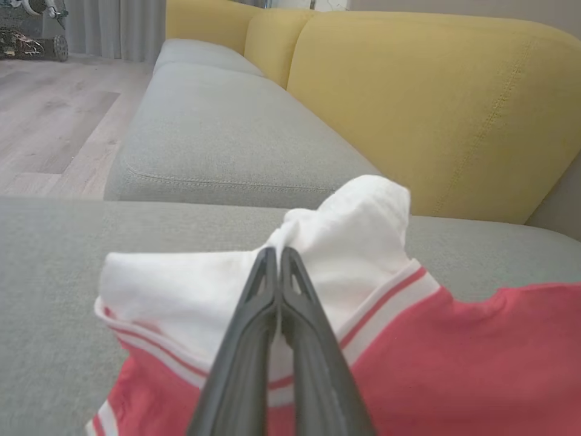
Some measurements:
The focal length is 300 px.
Input: Compute the depth of the surface at (560, 223) in camera coordinates. Answer in cm.
Output: 65.9 centimetres
Input: how far is it the wheeled machine at (10, 30) to the surface at (560, 223)
Answer in cm.
Output: 348.3 centimetres
Input: What's the distance to the wheeled machine at (10, 30) from the camera position in cm?
Output: 213.5 centimetres
Input: Can you see whether the surface at (264, 195) or the surface at (6, 273) is farther from the camera?
Output: the surface at (264, 195)
Input: How far does the surface at (575, 272) lie from the point of view of this shot in cm?
Output: 40.3 centimetres
Input: how far between the surface at (493, 183) and the surface at (19, 65)
Answer in cm.
Output: 304.6 centimetres
Input: If you stretched a string from the surface at (150, 200) straight to the surface at (575, 272), how long would it be in cm?
Output: 62.3 centimetres
